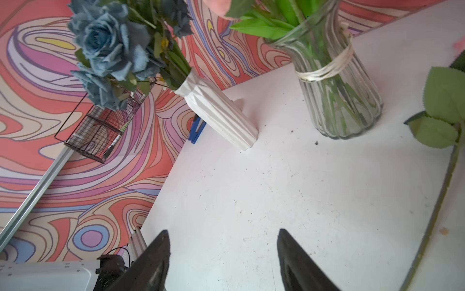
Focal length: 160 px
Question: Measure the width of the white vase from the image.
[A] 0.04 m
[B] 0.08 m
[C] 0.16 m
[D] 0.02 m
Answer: B

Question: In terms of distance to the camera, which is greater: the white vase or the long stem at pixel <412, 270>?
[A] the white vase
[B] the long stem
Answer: A

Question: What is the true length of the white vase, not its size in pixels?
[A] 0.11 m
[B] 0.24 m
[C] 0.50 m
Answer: B

